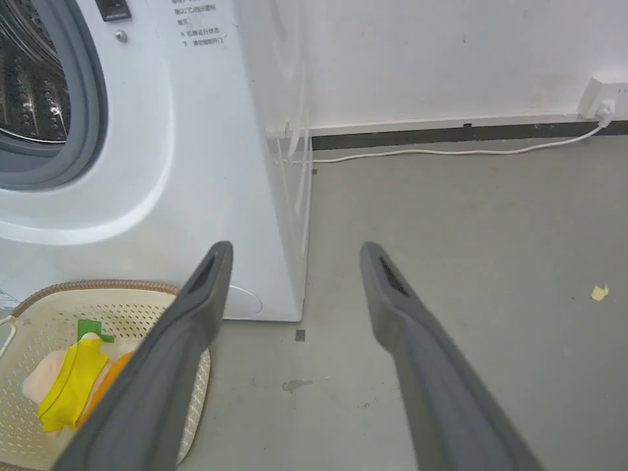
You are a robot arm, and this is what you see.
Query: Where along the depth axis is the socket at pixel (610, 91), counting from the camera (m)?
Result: About 0.734 metres.
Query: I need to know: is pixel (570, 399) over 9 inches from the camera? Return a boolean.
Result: true
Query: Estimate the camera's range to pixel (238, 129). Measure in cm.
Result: Estimated at 26.5 centimetres.
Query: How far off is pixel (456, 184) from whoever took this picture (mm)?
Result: 763 millimetres, roughly.
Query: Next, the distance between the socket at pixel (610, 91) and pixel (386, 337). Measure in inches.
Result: Best guess: 38.4 inches.
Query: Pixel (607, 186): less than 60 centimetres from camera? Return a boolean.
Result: false
